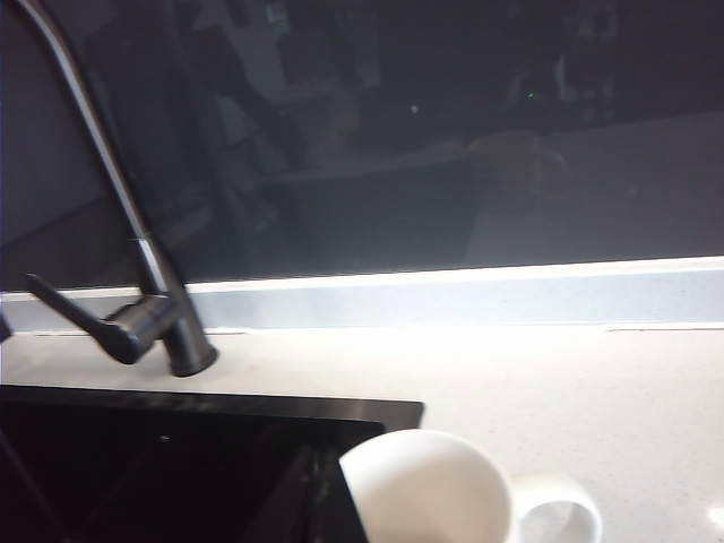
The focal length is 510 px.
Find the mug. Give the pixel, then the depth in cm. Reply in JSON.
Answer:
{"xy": [430, 487], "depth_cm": 23.9}

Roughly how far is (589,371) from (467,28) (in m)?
0.27

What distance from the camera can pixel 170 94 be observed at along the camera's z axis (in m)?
0.47

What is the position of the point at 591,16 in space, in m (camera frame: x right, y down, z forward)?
(0.150, -0.171, 0.348)

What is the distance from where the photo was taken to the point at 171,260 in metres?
0.49

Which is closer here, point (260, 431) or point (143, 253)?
point (260, 431)

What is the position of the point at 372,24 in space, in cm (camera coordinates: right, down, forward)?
(0.3, -18.6, 39.1)

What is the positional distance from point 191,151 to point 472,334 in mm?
315

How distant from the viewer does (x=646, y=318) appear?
1.348 ft

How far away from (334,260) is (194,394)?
17.9 centimetres

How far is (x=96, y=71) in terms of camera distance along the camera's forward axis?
1.573 feet

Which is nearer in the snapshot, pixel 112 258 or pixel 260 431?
pixel 260 431

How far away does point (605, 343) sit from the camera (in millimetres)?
415

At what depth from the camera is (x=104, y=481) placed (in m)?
0.44

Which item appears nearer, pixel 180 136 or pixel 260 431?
pixel 260 431

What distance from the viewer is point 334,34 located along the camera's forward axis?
403mm

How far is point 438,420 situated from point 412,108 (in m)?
0.24

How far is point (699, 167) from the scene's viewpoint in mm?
369
